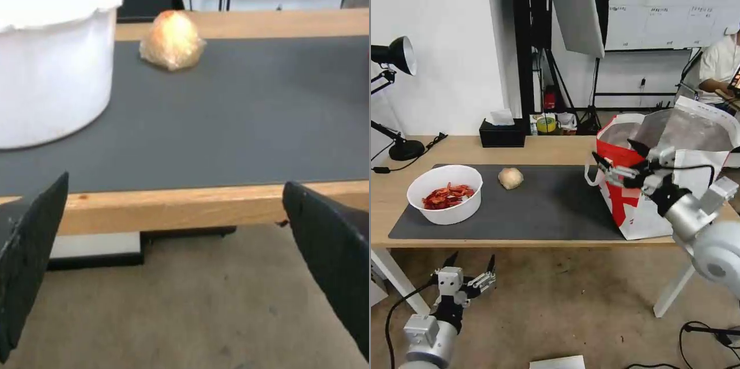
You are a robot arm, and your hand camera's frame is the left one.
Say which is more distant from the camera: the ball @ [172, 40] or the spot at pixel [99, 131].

ball @ [172, 40]

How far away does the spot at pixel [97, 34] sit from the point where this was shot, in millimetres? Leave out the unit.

276

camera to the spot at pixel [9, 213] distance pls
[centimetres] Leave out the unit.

8.9

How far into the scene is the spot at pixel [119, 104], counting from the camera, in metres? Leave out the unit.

0.353

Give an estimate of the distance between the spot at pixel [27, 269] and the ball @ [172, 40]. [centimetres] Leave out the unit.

38.1

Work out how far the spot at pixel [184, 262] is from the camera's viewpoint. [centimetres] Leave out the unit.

121.3

